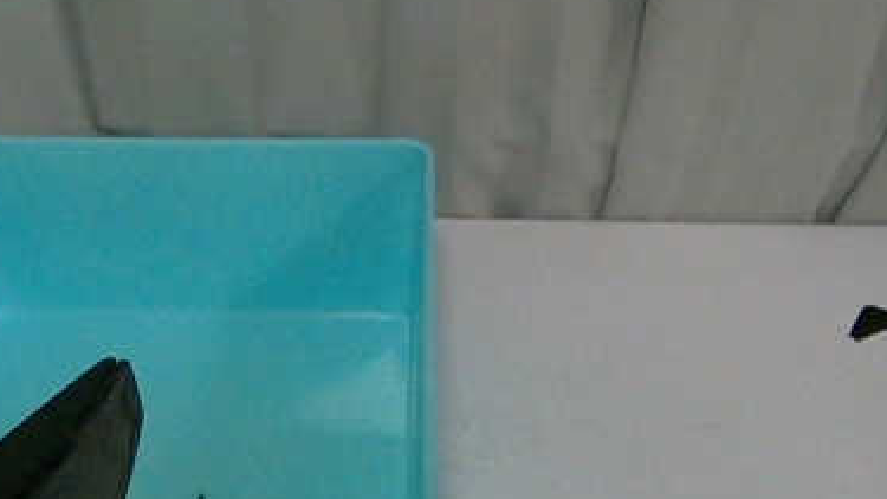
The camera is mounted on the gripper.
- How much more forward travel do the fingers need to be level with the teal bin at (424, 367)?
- ~18.1 cm.
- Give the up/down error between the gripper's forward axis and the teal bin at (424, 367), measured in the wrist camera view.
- 16.3 cm down.
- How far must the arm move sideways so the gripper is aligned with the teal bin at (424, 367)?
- 0.6 cm to the left.
